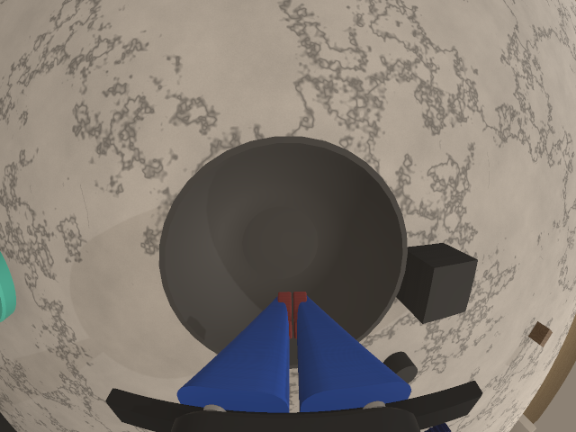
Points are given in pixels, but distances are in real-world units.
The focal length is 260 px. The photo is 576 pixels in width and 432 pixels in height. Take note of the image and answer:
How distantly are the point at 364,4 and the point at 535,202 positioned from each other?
0.835 feet

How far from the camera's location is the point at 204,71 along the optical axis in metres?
0.139

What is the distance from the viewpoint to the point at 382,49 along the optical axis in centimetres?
14.8

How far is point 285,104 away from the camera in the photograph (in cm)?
14.9

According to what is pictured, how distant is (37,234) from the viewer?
0.464ft

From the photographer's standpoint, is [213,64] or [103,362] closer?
[213,64]

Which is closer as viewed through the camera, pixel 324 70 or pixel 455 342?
pixel 324 70

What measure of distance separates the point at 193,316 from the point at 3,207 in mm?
204

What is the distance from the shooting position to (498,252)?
0.644ft

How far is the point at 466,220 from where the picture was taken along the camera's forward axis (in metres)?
0.183

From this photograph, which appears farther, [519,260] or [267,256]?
[519,260]

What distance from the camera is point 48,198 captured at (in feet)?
0.453

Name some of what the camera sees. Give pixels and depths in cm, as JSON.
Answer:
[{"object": "cube", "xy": [540, 334], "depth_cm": 22.8}, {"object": "bowl", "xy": [282, 239], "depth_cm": 16.2}, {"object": "cap", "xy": [401, 365], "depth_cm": 18.4}, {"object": "block", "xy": [436, 282], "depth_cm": 14.2}]

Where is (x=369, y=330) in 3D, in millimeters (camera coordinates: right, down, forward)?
(45, 64, 133)

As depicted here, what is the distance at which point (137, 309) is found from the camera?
0.164m

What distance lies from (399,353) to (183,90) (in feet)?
0.865

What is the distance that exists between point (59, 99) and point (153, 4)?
9.3 cm

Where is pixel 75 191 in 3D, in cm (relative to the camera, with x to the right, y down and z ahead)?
(-14.8, -1.7, 14.1)
